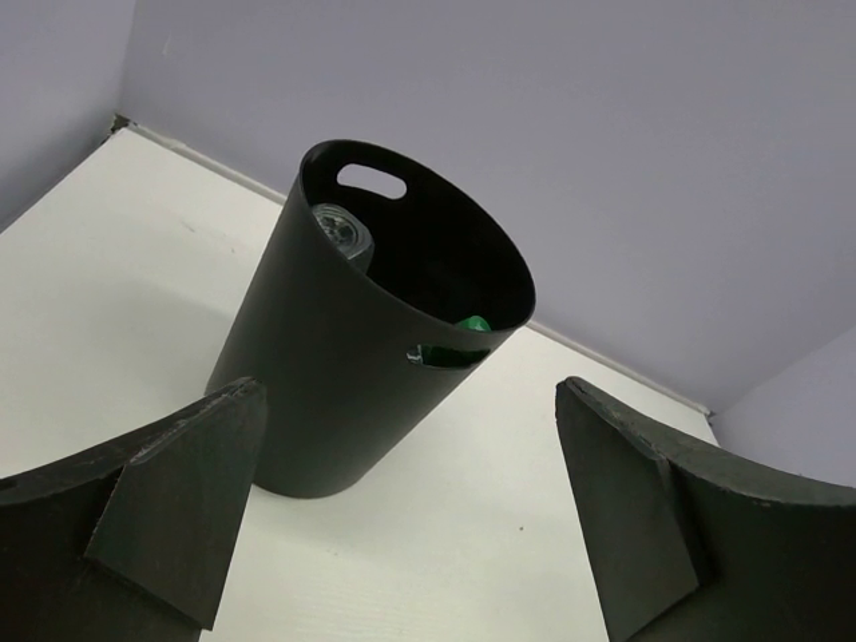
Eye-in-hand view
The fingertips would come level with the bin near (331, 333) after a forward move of 13 centimetres.
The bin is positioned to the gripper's left.
